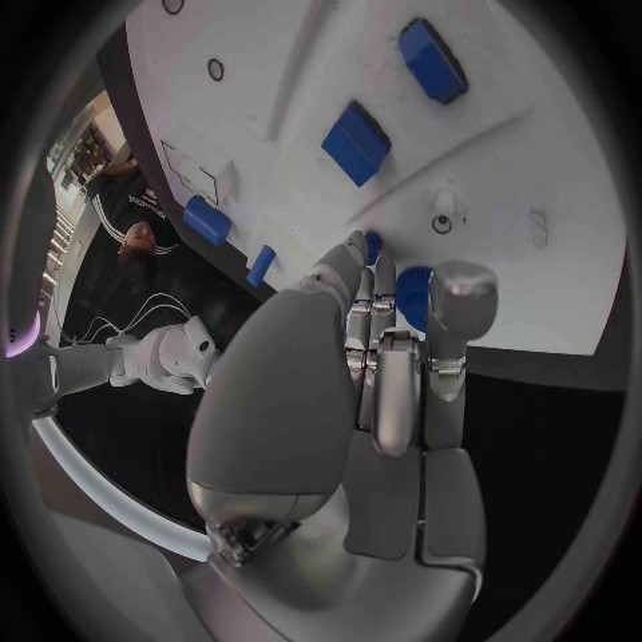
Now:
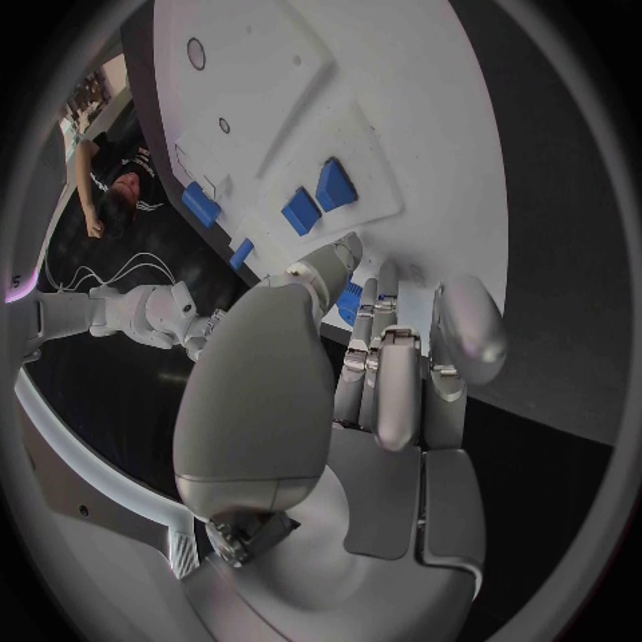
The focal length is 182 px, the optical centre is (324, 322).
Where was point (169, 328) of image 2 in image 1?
[186, 371]
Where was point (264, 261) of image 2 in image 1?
[290, 272]
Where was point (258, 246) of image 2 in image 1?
[281, 252]
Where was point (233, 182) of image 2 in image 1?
[239, 173]
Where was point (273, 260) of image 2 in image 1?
[301, 266]
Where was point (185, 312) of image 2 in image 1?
[202, 350]
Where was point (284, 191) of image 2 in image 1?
[315, 131]
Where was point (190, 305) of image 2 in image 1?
[207, 342]
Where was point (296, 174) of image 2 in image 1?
[337, 84]
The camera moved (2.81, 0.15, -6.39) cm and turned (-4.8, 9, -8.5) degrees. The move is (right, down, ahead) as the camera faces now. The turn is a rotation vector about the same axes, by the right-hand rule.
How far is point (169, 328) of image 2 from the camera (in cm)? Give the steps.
Same point in image 1: (186, 371)
Lens distortion: too large to triangulate
Depth by eye ≈ 29.8 cm
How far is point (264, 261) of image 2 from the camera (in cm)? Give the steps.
Same point in image 1: (290, 272)
Lens distortion: too large to triangulate
Depth by eye ≈ 27.1 cm
